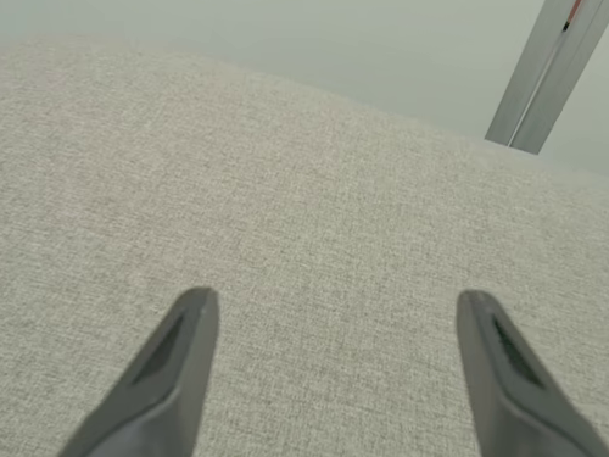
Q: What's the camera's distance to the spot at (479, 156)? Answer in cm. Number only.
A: 41.3
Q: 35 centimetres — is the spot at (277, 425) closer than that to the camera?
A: Yep.
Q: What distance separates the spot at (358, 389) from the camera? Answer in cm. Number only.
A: 21.6
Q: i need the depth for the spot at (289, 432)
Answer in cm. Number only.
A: 19.7
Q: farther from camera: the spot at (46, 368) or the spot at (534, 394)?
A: spot at (46, 368)
